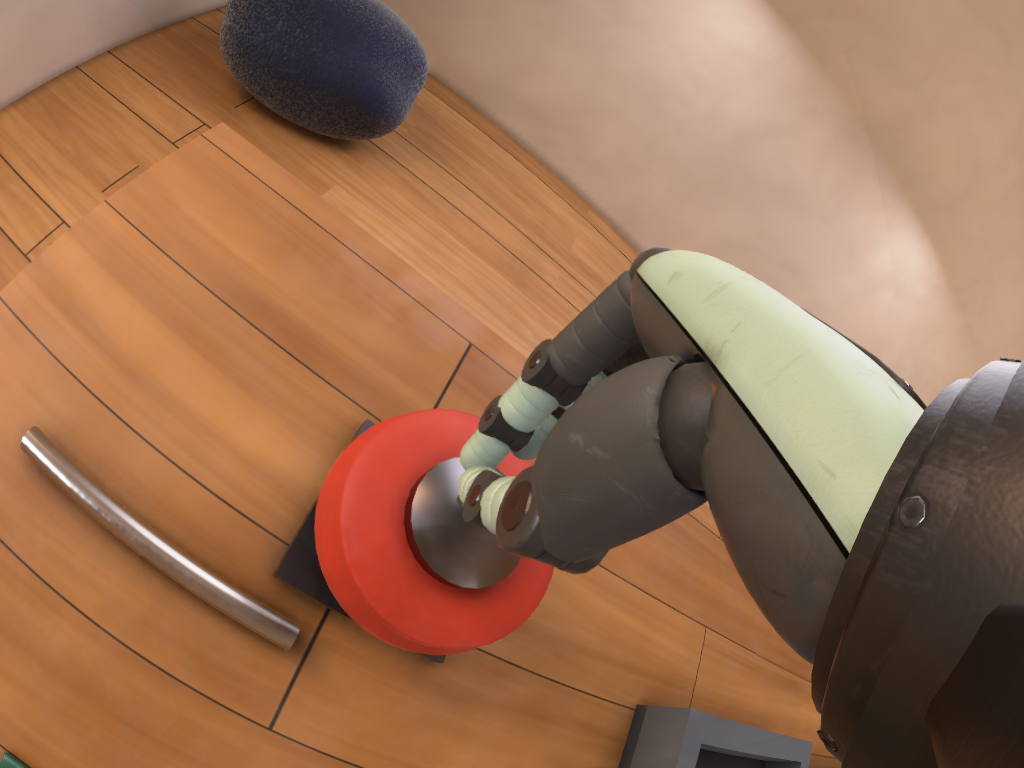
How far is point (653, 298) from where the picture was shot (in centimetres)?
9.9

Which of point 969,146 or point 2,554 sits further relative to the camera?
point 969,146

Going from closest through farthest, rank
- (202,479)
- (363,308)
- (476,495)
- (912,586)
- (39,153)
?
(912,586)
(476,495)
(202,479)
(363,308)
(39,153)

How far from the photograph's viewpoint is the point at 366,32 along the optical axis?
1070 mm

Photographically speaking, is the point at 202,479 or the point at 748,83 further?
the point at 748,83

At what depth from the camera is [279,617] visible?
0.704 feet

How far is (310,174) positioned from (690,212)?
4.977ft

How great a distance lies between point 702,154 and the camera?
172.3 cm

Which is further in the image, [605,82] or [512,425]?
[605,82]

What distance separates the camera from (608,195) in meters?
2.013

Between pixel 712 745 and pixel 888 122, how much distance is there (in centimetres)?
206.2

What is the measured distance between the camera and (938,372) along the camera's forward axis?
1.928 metres

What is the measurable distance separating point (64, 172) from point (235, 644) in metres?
1.338

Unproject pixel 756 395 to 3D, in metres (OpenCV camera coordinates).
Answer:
(0.033, 0.002, 0.062)

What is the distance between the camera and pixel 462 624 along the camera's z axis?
0.196 metres

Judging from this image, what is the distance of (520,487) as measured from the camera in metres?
0.110

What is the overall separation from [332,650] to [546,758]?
17.1 centimetres

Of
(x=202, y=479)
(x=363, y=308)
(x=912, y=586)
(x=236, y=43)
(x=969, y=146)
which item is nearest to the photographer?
(x=912, y=586)

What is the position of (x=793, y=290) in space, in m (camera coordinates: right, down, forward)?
(1.308, -0.434, 2.000)

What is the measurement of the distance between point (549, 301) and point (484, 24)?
1176 millimetres

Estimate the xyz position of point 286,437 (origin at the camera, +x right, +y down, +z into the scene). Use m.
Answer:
(-0.133, 0.032, 0.268)

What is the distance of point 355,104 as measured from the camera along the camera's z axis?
1165 millimetres

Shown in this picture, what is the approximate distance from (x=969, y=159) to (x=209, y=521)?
241.5 cm
